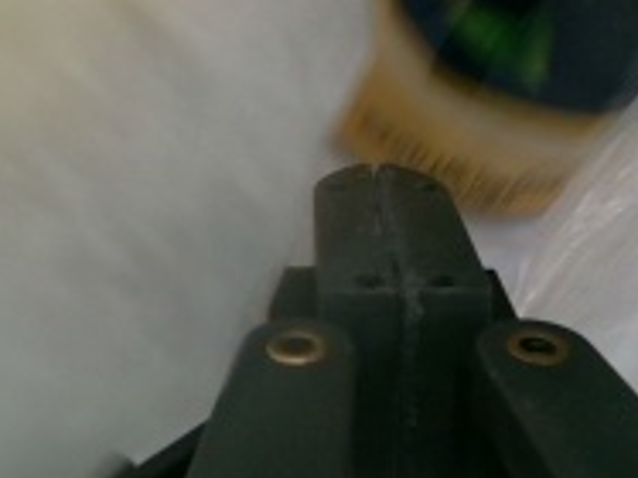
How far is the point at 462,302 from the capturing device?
79 millimetres

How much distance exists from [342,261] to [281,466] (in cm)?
3.0

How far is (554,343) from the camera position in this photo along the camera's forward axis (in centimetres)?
7.2

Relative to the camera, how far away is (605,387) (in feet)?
0.217

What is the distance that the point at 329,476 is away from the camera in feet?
0.190

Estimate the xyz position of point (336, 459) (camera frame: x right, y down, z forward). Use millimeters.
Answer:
(1, 17, 59)

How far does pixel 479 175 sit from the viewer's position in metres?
0.095

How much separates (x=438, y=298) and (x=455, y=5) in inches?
1.47

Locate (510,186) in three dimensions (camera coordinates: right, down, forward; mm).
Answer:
(25, -7, 96)

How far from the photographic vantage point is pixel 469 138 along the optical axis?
108 millimetres

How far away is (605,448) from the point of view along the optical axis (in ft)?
0.193

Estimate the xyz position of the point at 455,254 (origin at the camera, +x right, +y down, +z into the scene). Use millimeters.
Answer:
(16, 2, 86)

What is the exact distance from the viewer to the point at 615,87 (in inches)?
3.84

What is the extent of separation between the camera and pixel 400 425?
0.082 meters
